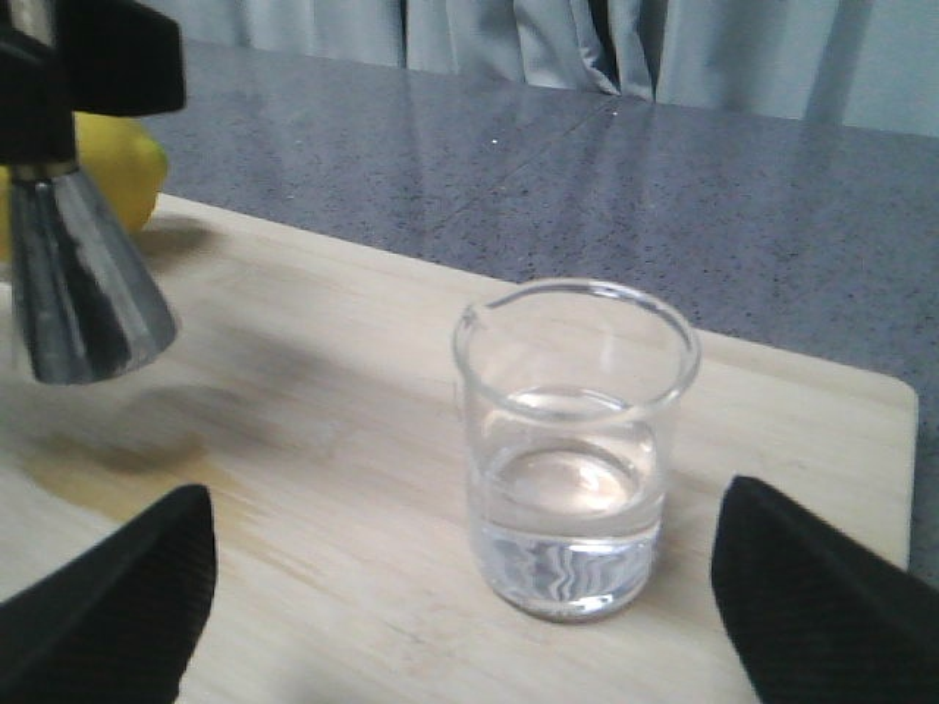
- the lemon at (119, 153) in-plane gripper correction: left 13.2 centimeters, up 4.0 centimeters
- distance from camera to the lemon at (119, 153): 27.4 centimeters
